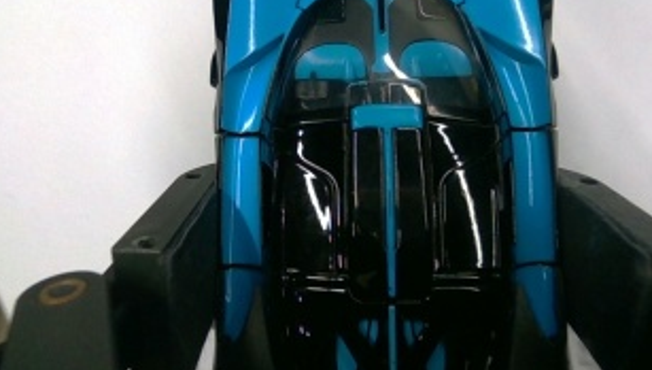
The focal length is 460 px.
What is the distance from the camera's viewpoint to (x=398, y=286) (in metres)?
0.074

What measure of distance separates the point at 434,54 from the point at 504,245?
3.4 cm

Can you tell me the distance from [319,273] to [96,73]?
11.2cm

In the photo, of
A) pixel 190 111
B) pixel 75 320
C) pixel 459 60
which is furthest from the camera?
pixel 190 111

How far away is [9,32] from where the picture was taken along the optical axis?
148 mm

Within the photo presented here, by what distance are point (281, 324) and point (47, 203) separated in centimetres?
10.6

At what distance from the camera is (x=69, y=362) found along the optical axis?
0.051 metres

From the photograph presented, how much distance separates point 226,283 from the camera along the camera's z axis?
3.10 inches

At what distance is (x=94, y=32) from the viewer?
146mm

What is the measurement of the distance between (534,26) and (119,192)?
124 millimetres

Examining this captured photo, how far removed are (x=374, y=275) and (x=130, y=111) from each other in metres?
0.105

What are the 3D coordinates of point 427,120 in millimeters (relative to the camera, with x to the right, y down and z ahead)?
(17, -11, 76)

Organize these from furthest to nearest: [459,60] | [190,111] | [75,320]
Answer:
[190,111]
[459,60]
[75,320]

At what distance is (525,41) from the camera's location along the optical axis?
7.6cm

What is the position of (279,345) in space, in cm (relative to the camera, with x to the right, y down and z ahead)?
(-0.8, 2.6, 7.7)

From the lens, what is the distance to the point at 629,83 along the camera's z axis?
13.0 centimetres

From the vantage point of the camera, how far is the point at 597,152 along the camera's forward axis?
0.428ft

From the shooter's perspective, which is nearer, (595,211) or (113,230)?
(595,211)

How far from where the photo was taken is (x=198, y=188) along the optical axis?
0.264ft

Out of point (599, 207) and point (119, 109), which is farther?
point (119, 109)

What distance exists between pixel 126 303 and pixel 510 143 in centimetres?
6.4

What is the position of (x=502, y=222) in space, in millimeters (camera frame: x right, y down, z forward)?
(29, 6, 76)

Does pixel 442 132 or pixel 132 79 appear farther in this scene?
pixel 132 79
